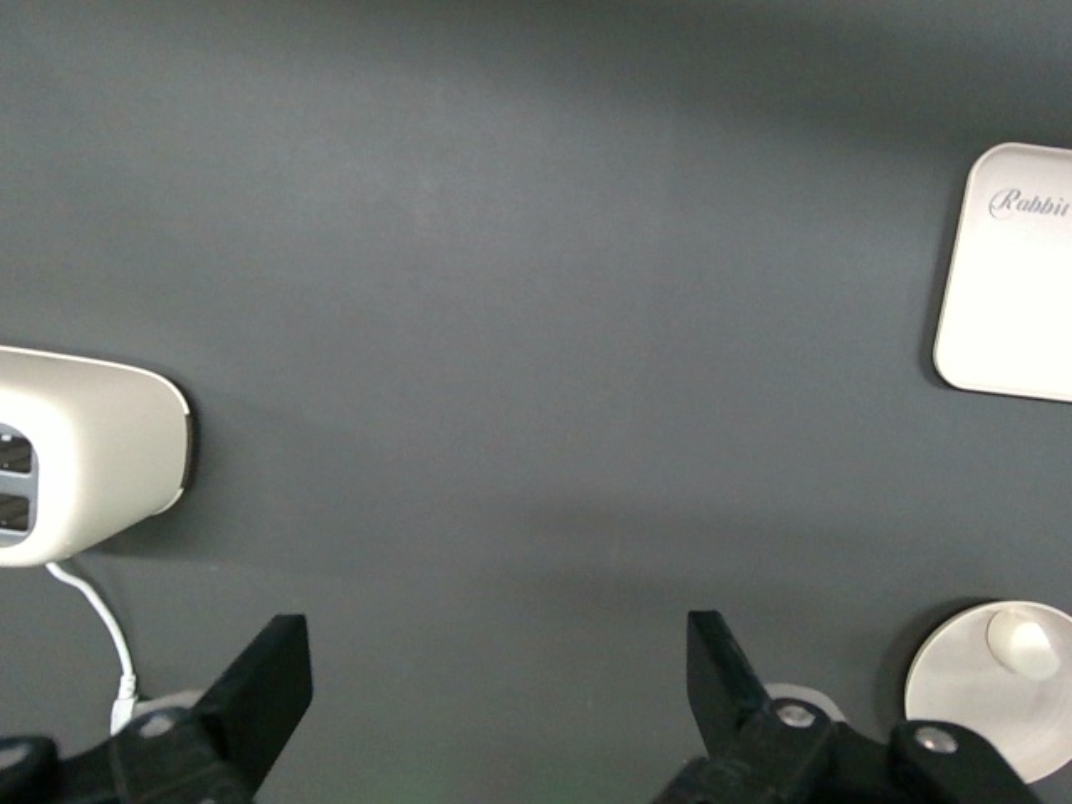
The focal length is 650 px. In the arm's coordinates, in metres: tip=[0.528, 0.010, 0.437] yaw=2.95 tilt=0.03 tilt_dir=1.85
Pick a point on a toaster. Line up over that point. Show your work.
Toaster: at (84, 453)
Where the gripper would land: (524, 422)
Offset right in the image ≈ -0.307 m
Offset up in the image ≈ 0.006 m, after correcting for the viewing angle (in raw pixels, the point is below the landing spot)
Image right, in the arm's axes = (cos(yaw), sin(yaw)) = (cos(2.95), sin(2.95)) = (-0.982, 0.190)
Image up, in the arm's axes = (-sin(yaw), cos(yaw)) = (-0.190, -0.982)
Move = offset right · image right + offset up · image up = -0.307 · (-0.982, 0.190) + 0.006 · (-0.190, -0.982) = (0.300, -0.064) m
New position = tip + move = (0.528, 0.010) + (0.300, -0.064) = (0.828, -0.054) m
Length of the move = √(0.300² + (-0.064)²) = 0.307 m
Lined up already (within 0.02 m)? 0.307 ≥ 0.02, so no
